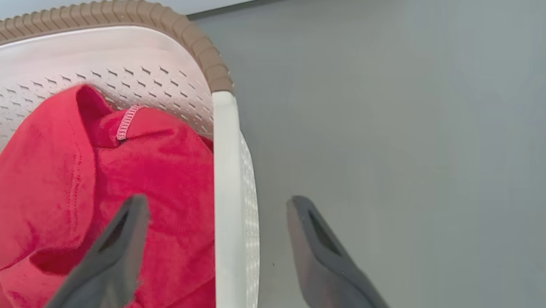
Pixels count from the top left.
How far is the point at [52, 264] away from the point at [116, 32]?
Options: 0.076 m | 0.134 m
0.134 m
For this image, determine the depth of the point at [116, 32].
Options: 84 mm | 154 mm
154 mm
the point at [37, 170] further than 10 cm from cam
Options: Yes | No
Yes
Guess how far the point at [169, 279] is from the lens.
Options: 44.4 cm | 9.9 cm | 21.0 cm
21.0 cm
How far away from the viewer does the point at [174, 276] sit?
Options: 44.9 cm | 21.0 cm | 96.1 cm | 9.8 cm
21.0 cm
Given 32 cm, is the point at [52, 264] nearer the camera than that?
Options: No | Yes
Yes
